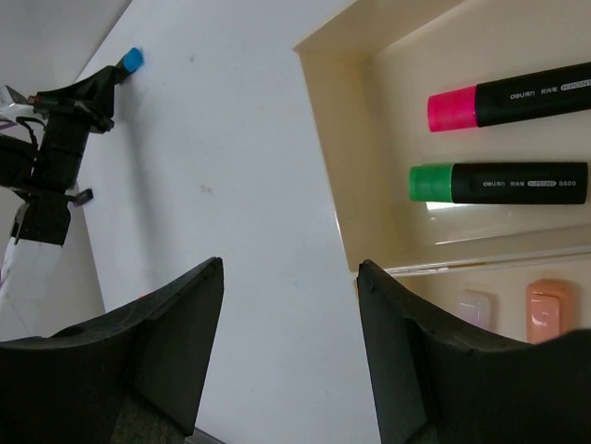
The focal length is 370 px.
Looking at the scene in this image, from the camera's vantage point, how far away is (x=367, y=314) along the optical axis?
12.5 cm

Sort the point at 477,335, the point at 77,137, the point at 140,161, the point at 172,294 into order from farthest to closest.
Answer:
1. the point at 140,161
2. the point at 77,137
3. the point at 172,294
4. the point at 477,335

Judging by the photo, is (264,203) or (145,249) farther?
(145,249)

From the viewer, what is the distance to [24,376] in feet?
0.161

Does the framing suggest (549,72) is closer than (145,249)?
Yes

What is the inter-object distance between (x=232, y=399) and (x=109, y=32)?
63.5 centimetres

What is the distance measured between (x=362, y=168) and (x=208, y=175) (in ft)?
0.874

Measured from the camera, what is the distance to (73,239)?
89.1cm

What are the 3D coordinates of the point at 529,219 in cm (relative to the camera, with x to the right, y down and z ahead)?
(14.9, -0.1, 22.8)

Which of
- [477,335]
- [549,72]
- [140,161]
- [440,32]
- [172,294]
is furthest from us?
[140,161]

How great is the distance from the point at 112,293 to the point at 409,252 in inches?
29.79

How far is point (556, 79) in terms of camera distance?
0.646 feet

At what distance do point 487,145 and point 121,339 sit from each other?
0.244 metres

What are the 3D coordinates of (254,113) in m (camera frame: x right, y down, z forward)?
(-0.044, -0.119, 0.400)

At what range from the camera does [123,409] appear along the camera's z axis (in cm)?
7.0

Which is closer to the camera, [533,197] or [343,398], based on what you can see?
[533,197]

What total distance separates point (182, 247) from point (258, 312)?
18.3cm

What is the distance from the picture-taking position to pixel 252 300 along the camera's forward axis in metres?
0.458

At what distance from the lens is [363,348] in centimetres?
34.6

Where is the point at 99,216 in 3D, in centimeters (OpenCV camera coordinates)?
(-43.2, -1.1, 81.0)

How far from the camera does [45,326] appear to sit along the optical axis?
32.87 inches

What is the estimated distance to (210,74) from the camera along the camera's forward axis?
1.455ft

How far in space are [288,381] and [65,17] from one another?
633 mm
